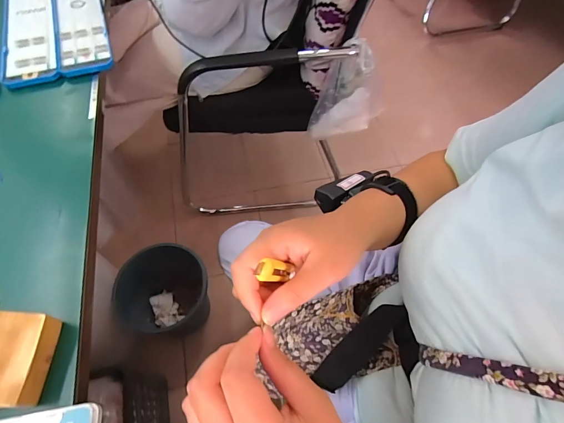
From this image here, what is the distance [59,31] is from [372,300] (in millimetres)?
710

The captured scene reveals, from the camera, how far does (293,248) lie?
24.1 cm

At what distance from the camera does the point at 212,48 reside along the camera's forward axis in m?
0.713

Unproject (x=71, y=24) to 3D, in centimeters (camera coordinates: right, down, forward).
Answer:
(-39.2, -35.0, 61.4)

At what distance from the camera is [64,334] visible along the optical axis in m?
0.370

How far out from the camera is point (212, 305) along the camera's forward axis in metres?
1.049

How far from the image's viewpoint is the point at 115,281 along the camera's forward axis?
0.901 m

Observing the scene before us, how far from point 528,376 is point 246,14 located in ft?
2.430

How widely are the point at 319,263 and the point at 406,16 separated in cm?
187.4

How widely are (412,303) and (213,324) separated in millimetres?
871

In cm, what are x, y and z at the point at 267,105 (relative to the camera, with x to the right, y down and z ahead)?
(-3.7, -28.0, 87.2)

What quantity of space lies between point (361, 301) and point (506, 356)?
0.215m

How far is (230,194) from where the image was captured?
1233 millimetres

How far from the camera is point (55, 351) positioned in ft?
1.165

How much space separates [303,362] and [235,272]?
0.213 meters

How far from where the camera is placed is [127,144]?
1283 millimetres

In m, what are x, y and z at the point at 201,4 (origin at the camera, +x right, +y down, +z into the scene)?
(-0.150, -0.385, 0.612)

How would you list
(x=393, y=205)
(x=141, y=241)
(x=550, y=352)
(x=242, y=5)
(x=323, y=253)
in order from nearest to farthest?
1. (x=550, y=352)
2. (x=323, y=253)
3. (x=393, y=205)
4. (x=242, y=5)
5. (x=141, y=241)

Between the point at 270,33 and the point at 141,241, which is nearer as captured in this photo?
the point at 270,33

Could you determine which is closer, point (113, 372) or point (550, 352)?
point (550, 352)

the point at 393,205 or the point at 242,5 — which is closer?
the point at 393,205

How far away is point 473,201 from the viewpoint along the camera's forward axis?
0.799 feet

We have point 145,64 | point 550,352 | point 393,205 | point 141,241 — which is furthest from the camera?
point 141,241
